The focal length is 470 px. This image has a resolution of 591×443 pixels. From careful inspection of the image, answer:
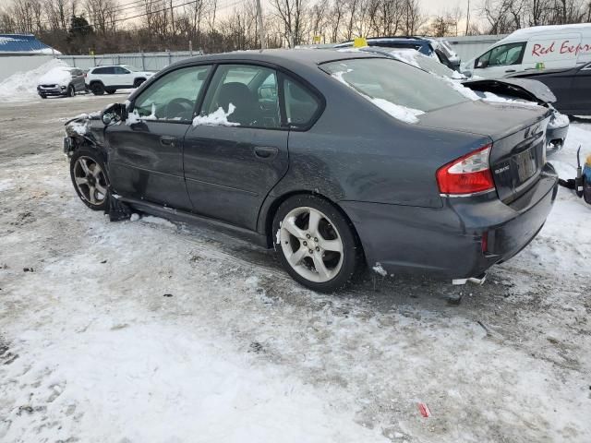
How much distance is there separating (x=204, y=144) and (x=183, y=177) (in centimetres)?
38

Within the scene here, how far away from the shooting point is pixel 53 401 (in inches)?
92.1

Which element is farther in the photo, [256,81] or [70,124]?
[70,124]

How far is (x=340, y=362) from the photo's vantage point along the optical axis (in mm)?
2578

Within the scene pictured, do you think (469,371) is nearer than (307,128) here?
Yes

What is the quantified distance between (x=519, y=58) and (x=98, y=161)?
11184mm

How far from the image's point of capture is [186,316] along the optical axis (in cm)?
307

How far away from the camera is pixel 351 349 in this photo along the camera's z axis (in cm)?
268

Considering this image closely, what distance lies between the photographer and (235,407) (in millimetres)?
2252

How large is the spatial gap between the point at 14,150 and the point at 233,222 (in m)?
7.13

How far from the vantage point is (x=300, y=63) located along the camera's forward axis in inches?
127

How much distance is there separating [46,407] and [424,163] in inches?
89.6

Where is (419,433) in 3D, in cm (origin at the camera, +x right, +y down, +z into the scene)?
(55, 93, 209)

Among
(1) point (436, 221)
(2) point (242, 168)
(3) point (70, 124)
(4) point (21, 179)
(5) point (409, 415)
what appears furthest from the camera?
(4) point (21, 179)

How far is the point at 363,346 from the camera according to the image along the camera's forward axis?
2.71 metres

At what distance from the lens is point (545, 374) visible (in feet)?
7.95

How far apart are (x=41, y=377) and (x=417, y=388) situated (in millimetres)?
1960

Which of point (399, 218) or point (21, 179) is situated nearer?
point (399, 218)

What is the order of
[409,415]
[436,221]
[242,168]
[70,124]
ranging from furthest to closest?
[70,124]
[242,168]
[436,221]
[409,415]

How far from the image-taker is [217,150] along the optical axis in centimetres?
347

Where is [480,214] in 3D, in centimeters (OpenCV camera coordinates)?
(99, -4, 253)

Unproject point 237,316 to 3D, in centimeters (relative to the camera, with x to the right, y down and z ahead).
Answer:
(-37, 61, 306)

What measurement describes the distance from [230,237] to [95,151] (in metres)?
1.79
